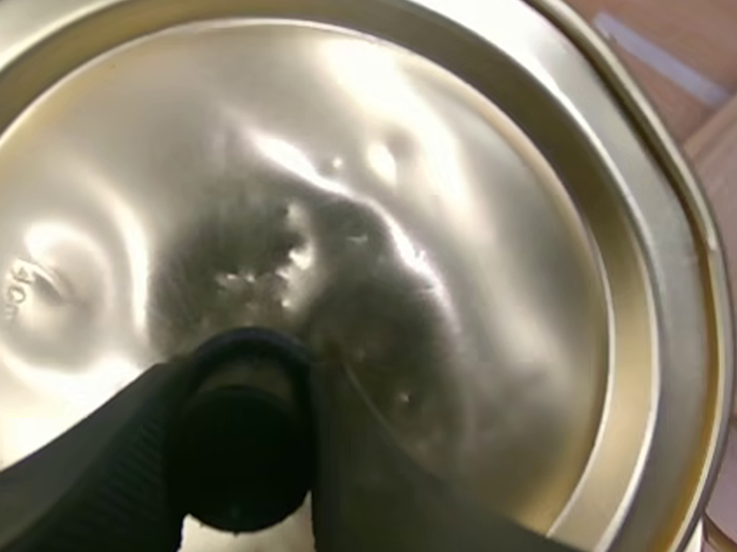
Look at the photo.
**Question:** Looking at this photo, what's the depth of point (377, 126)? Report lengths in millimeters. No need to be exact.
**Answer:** The camera is 147 mm from point (377, 126).

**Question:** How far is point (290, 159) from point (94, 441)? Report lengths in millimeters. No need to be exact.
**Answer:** Approximately 77 mm.

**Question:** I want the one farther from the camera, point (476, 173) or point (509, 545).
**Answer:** Point (476, 173) is deeper.

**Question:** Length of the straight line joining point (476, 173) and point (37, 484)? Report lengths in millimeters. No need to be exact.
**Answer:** Looks like 105 mm.

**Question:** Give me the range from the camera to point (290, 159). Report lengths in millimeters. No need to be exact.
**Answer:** Estimated at 146 mm.

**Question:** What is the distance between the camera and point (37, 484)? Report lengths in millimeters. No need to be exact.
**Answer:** Roughly 77 mm from the viewpoint.

